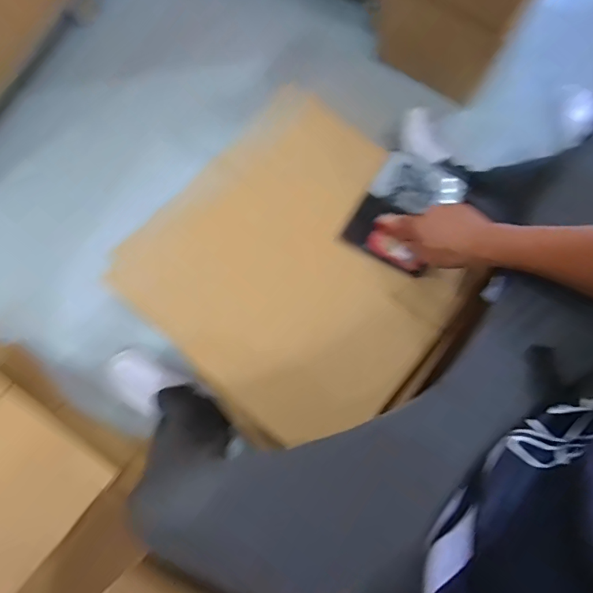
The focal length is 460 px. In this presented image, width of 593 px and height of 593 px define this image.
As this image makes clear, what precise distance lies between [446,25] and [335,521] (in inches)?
38.66

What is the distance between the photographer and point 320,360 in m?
0.71

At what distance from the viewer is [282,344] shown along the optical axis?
0.73 m

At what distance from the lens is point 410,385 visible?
72.7cm

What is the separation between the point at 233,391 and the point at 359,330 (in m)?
0.22

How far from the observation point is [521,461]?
1.449 feet

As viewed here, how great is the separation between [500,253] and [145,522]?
528mm

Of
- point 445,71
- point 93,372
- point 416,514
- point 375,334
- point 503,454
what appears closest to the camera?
point 503,454

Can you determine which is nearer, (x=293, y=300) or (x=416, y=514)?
(x=416, y=514)

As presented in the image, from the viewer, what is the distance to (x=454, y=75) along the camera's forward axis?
1074mm

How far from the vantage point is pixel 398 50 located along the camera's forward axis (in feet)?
3.61

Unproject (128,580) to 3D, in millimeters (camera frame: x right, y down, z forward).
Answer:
(-171, 288, 467)

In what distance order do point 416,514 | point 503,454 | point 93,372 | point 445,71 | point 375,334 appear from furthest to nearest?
point 445,71 → point 93,372 → point 375,334 → point 416,514 → point 503,454

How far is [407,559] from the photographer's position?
47.8 centimetres

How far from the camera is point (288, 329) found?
737mm

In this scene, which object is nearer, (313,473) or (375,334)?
(313,473)

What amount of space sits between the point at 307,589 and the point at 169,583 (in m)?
0.15

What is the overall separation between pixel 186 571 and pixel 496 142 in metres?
1.17

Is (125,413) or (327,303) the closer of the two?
(327,303)

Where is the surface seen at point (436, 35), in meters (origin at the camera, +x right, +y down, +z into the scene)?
(0.307, -0.570, 1.002)

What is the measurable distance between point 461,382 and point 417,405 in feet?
0.18

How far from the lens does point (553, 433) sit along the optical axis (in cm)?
45.6

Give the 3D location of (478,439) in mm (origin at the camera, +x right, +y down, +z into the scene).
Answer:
(203, 159, 513)
